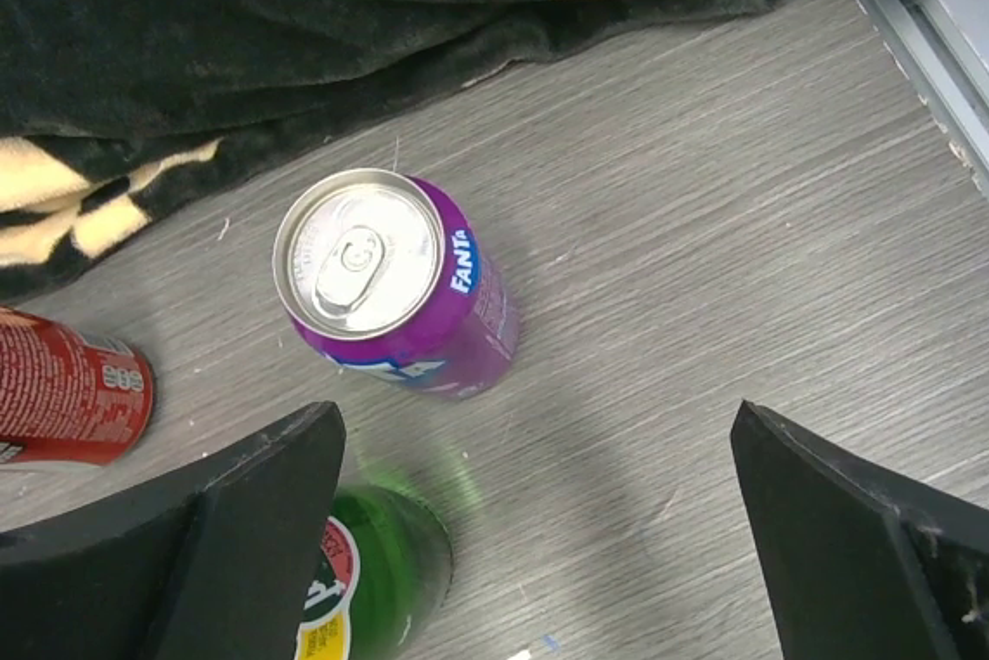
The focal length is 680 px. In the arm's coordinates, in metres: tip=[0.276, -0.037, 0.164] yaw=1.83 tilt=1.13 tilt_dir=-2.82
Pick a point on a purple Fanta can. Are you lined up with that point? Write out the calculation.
Purple Fanta can: at (390, 288)
Going straight down, the gripper lands at: (585, 465)
Offset right in the picture ~ -0.048 m
Offset up in the picture ~ 0.044 m
Picture right, in the arm's axes = (cos(yaw), sin(yaw)) = (cos(1.83), sin(1.83)) = (-0.256, 0.967)
Picture up, in the arm's axes = (-sin(yaw), cos(yaw)) = (-0.967, -0.256)
Move = offset right * picture right + offset up * picture up = -0.048 * (-0.256, 0.967) + 0.044 * (-0.967, -0.256) = (-0.030, -0.058) m
New position = tip + move = (0.276, -0.037) + (-0.030, -0.058) = (0.246, -0.095) m
Length of the move = sqrt((-0.030)**2 + (-0.058)**2) = 0.065 m
Lined up (within 0.02 m)? 0.065 >= 0.02, so no
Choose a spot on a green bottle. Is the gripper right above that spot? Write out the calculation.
Green bottle: at (387, 560)
Going straight down, the gripper lands at: (585, 465)
Offset right in the picture ~ -0.057 m
Offset up in the picture ~ -0.035 m
Picture right, in the arm's axes = (cos(yaw), sin(yaw)) = (cos(1.83), sin(1.83)) = (-0.256, 0.967)
Picture up, in the arm's axes = (-sin(yaw), cos(yaw)) = (-0.967, -0.256)
Move = offset right * picture right + offset up * picture up = -0.057 * (-0.256, 0.967) + (-0.035) * (-0.967, -0.256) = (0.048, -0.046) m
New position = tip + move = (0.276, -0.037) + (0.048, -0.046) = (0.324, -0.083) m
Length of the move = sqrt(0.048**2 + (-0.046)**2) = 0.066 m
Lined up (within 0.02 m)? 0.066 >= 0.02, so no
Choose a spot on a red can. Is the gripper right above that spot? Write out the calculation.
Red can: at (75, 390)
Going straight down, the gripper lands at: (585, 465)
Offset right in the picture ~ -0.201 m
Offset up in the picture ~ 0.027 m
Picture right, in the arm's axes = (cos(yaw), sin(yaw)) = (cos(1.83), sin(1.83)) = (-0.256, 0.967)
Picture up, in the arm's axes = (-sin(yaw), cos(yaw)) = (-0.967, -0.256)
Move = offset right * picture right + offset up * picture up = -0.201 * (-0.256, 0.967) + 0.027 * (-0.967, -0.256) = (0.025, -0.201) m
New position = tip + move = (0.276, -0.037) + (0.025, -0.201) = (0.301, -0.238) m
Length of the move = sqrt(0.025**2 + (-0.201)**2) = 0.203 m
Lined up (within 0.02 m)? 0.203 >= 0.02, so no
